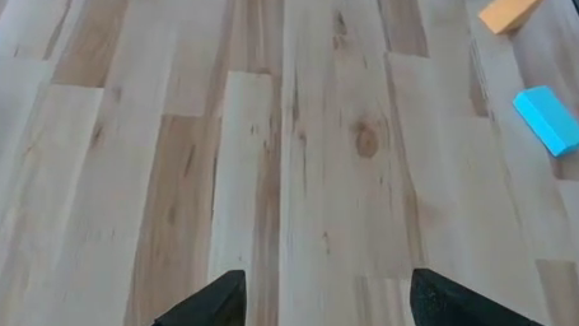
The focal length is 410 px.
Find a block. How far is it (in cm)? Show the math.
Pixel: (546, 115)
Edge pixels: (526, 90), (574, 150)
Span in the image = √((574 - 526)² + (150 - 90)²) = 77 px
Actual span ≈ 6.3 cm
Distance from the camera = focal length · actual span / span in the image = 410 · 6.3 / 77 = 33.5 cm
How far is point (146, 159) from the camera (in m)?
0.282
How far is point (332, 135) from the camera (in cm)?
31.5
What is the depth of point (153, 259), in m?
0.251
